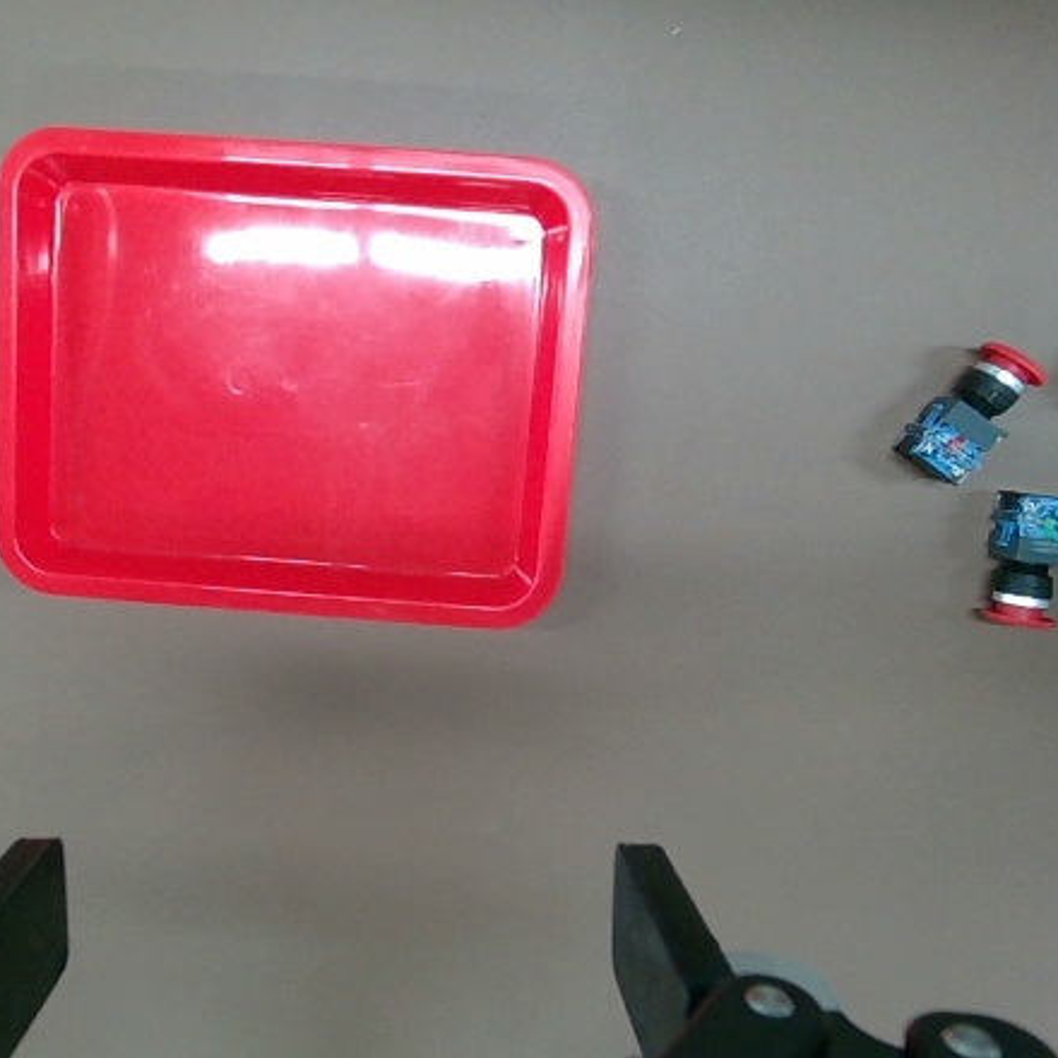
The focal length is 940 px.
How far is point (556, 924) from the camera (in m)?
0.60
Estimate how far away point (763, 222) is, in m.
0.53
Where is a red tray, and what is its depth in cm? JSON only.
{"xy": [294, 592], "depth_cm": 54.2}
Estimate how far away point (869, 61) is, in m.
0.52
